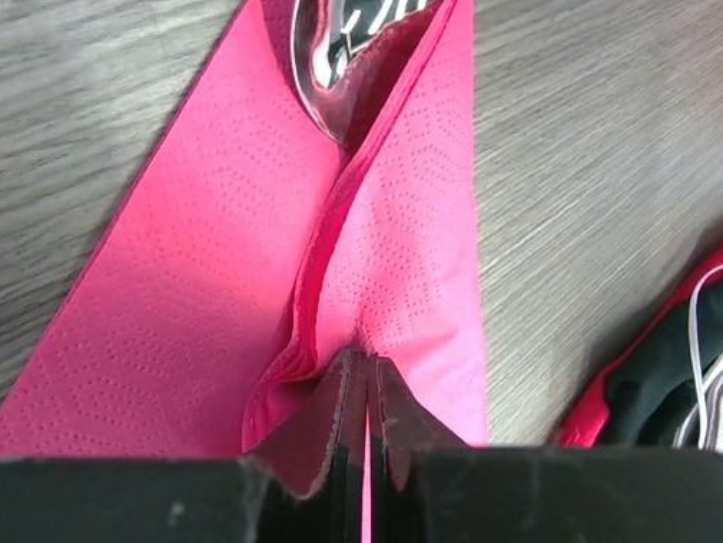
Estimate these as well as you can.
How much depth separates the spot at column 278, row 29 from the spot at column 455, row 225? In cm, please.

4.0

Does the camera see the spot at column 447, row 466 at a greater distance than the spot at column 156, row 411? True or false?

False.

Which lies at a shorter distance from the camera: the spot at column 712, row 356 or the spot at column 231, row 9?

spot at column 231, row 9

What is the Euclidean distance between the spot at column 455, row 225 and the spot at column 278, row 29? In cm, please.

6.6

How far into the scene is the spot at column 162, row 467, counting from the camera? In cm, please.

3.4

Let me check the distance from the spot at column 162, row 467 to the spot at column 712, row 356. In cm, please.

32.2

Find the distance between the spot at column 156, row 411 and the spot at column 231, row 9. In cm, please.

8.0

